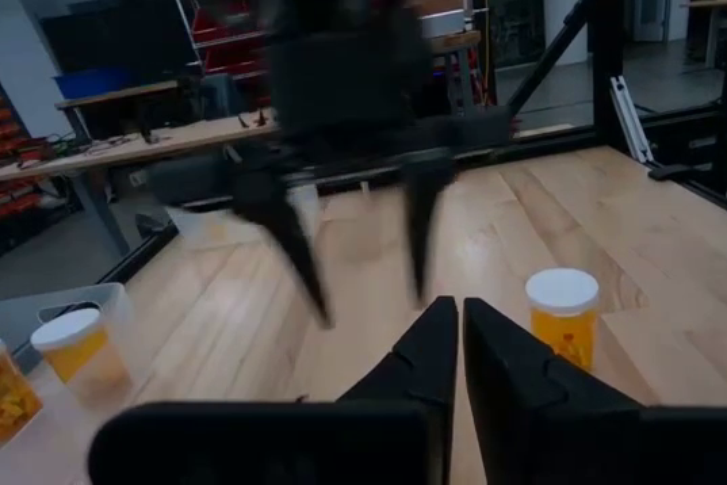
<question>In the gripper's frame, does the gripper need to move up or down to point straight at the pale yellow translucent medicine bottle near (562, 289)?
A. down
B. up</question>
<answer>A</answer>
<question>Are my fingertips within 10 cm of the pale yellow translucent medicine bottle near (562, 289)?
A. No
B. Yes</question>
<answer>A</answer>
